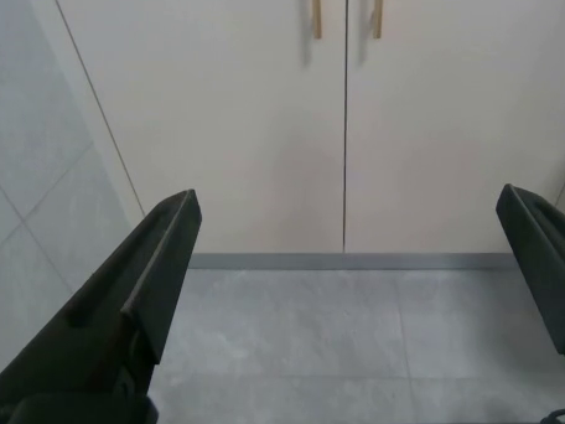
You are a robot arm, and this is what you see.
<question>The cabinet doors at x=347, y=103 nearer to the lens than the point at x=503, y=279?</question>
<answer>Yes.</answer>
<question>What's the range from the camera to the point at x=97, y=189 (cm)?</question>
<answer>75.0 centimeters.</answer>
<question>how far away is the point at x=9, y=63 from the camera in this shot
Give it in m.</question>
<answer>0.560 meters.</answer>
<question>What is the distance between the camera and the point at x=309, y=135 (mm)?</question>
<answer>691 millimeters.</answer>
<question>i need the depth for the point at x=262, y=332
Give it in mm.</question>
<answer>888 millimeters.</answer>
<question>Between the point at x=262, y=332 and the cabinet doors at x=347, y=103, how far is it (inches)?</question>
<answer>20.8 inches.</answer>
